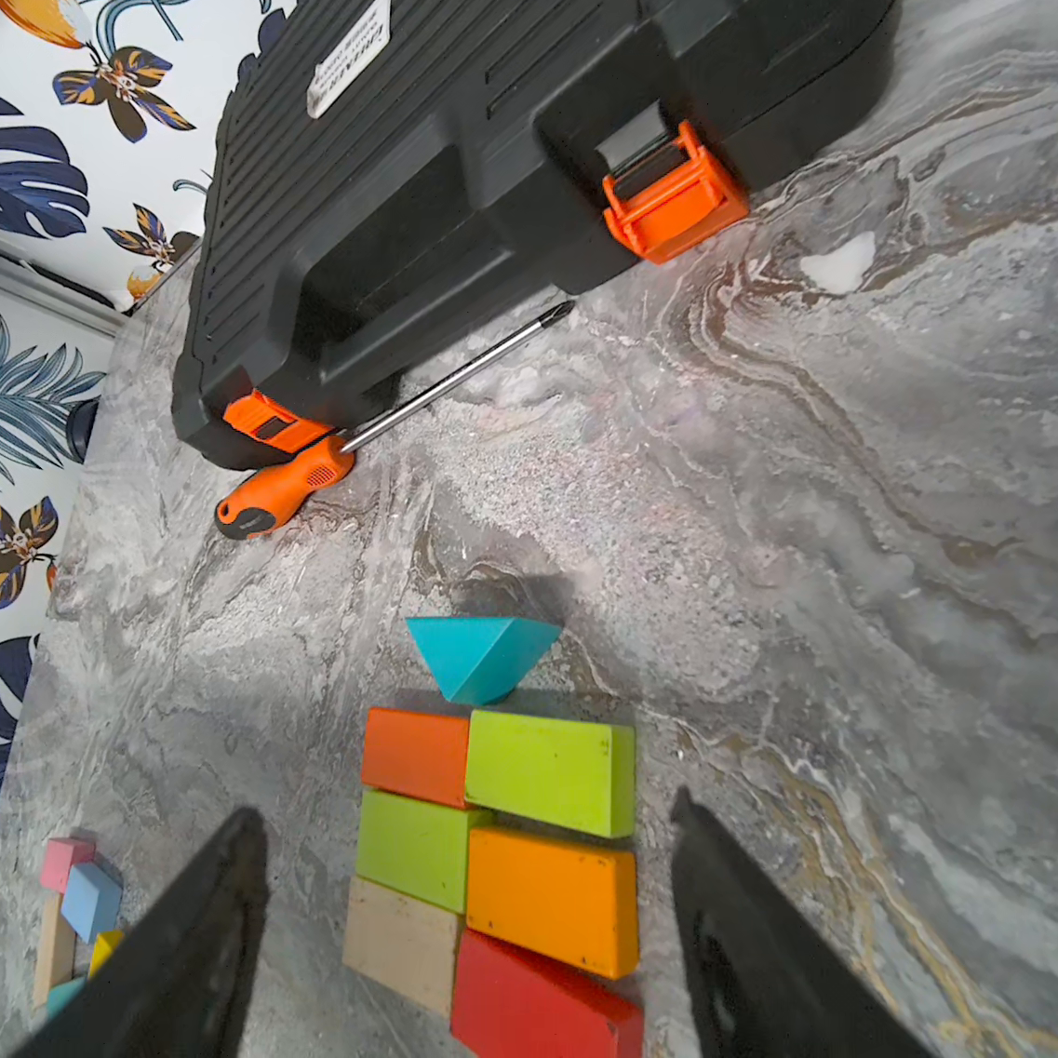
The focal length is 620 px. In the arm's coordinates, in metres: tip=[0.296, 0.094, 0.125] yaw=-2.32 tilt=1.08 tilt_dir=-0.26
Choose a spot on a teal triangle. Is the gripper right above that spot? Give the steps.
Teal triangle: at (480, 656)
Where the gripper would land: (753, 824)
Offset right in the picture ≈ -0.076 m
Offset up in the picture ≈ 0.048 m
Picture right, in the arm's axes = (cos(yaw), sin(yaw)) = (cos(-2.32), sin(-2.32)) = (-0.681, -0.732)
Picture up, in the arm's axes = (-sin(yaw), cos(yaw)) = (0.732, -0.681)
Move = offset right · picture right + offset up · picture up = -0.076 · (-0.681, -0.732) + 0.048 · (0.732, -0.681) = (0.087, 0.023) m
New position = tip + move = (0.296, 0.094) + (0.087, 0.023) = (0.383, 0.117) m
Length of the move = √(0.087² + 0.023²) = 0.090 m
Lined up (within 0.02 m)? 0.090 ≥ 0.02, so no
